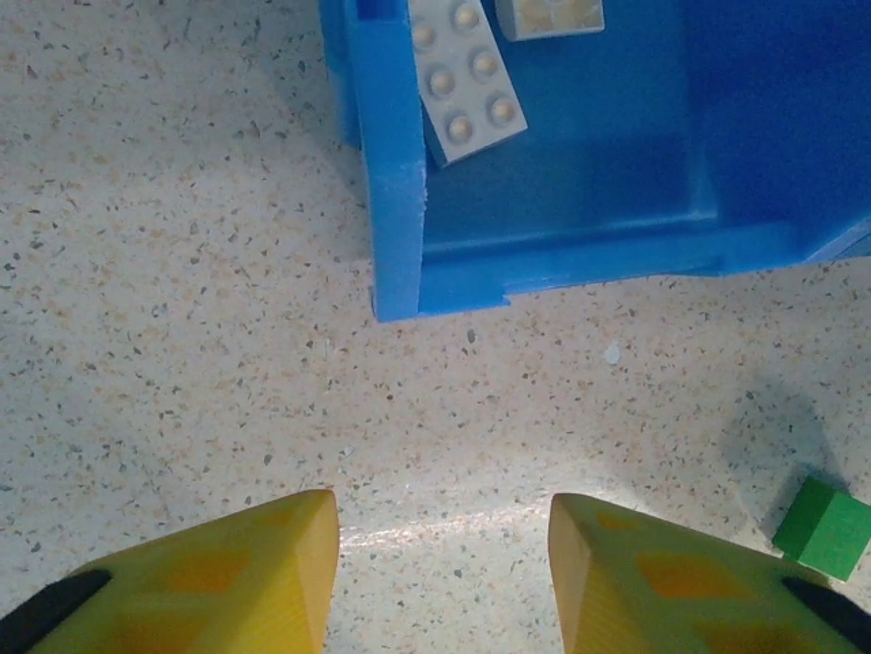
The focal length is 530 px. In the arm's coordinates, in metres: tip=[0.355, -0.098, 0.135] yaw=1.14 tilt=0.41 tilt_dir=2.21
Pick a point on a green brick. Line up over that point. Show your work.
Green brick: at (824, 532)
Where the gripper would land: (383, 377)
Gap right in the image ≈ 0.201 m
Gap up in the image ≈ -0.078 m
Image right, in the arm's axes = (cos(yaw), sin(yaw)) = (cos(1.14), sin(1.14)) = (0.418, 0.909)
Image up, in the arm's axes = (-sin(yaw), cos(yaw)) = (-0.909, 0.418)
Move = gap right × image right + gap up × image up = 0.201 × (0.418, 0.909) + (-0.078) × (-0.909, 0.418) = (0.155, 0.150) m
New position = tip + move = (0.355, -0.098) + (0.155, 0.150) = (0.510, 0.052) m
Distance to move = √(0.155² + 0.150²) = 0.216 m
Lined up already (within 0.02 m)? 0.216 ≥ 0.02, so no
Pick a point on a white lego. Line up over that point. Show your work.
White lego: at (524, 19)
Where the gripper would land: (383, 377)
Gap right in the image ≈ 0.047 m
Gap up in the image ≈ 0.127 m
Image right, in the arm's axes = (cos(yaw), sin(yaw)) = (cos(1.14), sin(1.14)) = (0.418, 0.909)
Image up, in the arm's axes = (-sin(yaw), cos(yaw)) = (-0.909, 0.418)
Move = gap right × image right + gap up × image up = 0.047 × (0.418, 0.909) + 0.127 × (-0.909, 0.418) = (-0.096, 0.096) m
New position = tip + move = (0.355, -0.098) + (-0.096, 0.096) = (0.259, -0.002) m
Distance to move = √((-0.096)² + 0.096²) = 0.136 m
Lined up already (within 0.02 m)? 0.136 ≥ 0.02, so no
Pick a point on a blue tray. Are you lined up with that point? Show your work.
Blue tray: at (697, 139)
Where the gripper would land: (383, 377)
Gap right in the image ≈ 0.126 m
Gap up in the image ≈ 0.094 m
Image right, in the arm's axes = (cos(yaw), sin(yaw)) = (cos(1.14), sin(1.14)) = (0.418, 0.909)
Image up, in the arm's axes = (-sin(yaw), cos(yaw)) = (-0.909, 0.418)
Move = gap right × image right + gap up × image up = 0.126 × (0.418, 0.909) + 0.094 × (-0.909, 0.418) = (-0.033, 0.154) m
New position = tip + move = (0.355, -0.098) + (-0.033, 0.154) = (0.322, 0.056) m
Distance to move = √((-0.033)² + 0.154²) = 0.157 m
Lined up (within 0.02 m)? 0.157 ≥ 0.02, so no
